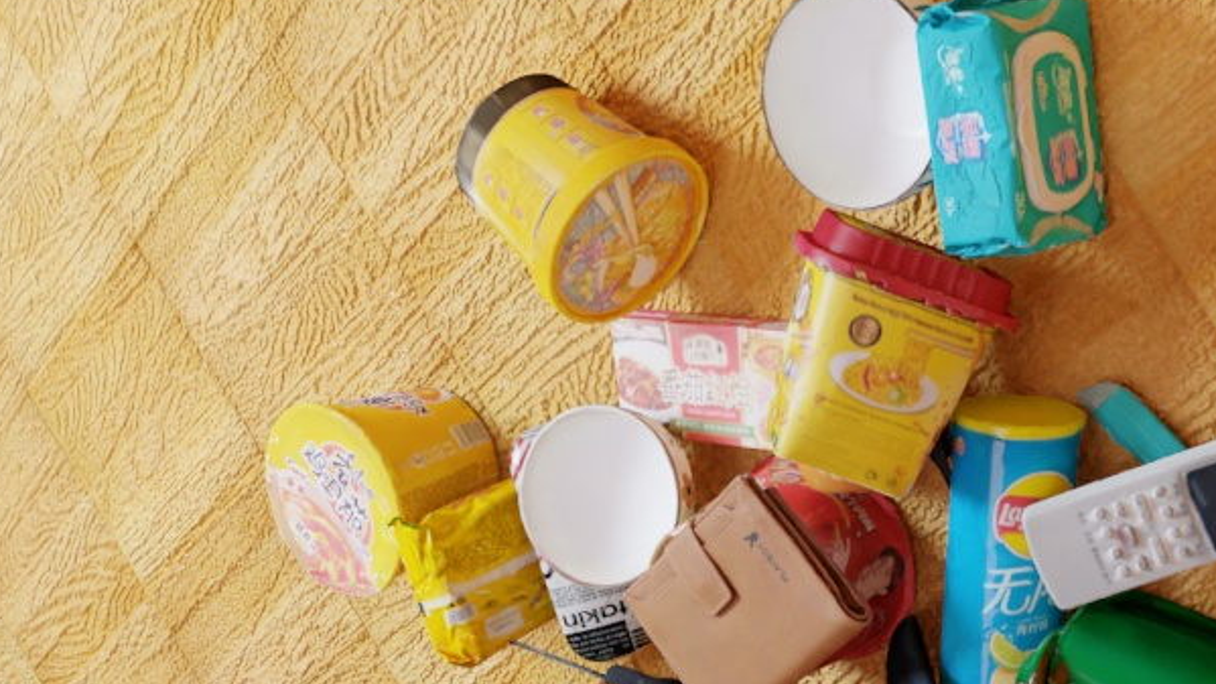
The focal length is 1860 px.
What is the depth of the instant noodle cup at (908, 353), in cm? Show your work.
Endpoints: (901, 235), (809, 478)
True size: about 13.6 cm
Size in the image = sqrt((901 - 809)^2 + (478 - 235)^2) = 260 px
Distance from the camera = focal length * true size / size in the image = 1860 * 13.6 / 260 = 97.3 cm
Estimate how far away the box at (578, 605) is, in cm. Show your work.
Endpoints: (514, 441), (622, 658)
True size: about 16.1 cm
Size in the image = sqrt((622 - 514)^2 + (658 - 441)^2) = 242 px
Distance from the camera = focal length * true size / size in the image = 1860 * 16.1 / 242 = 123.7 cm
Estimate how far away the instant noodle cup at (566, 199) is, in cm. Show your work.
Endpoints: (459, 139), (683, 265)
True size: about 15.3 cm
Size in the image = sqrt((683 - 459)^2 + (265 - 139)^2) = 257 px
Distance from the camera = focal length * true size / size in the image = 1860 * 15.3 / 257 = 110.7 cm
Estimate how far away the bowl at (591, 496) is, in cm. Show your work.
Endpoints: (602, 404), (602, 587)
True size: about 11.3 cm
Size in the image = 587 - 404 = 183 px
Distance from the camera = focal length * true size / size in the image = 1860 * 11.3 / 183 = 114.9 cm
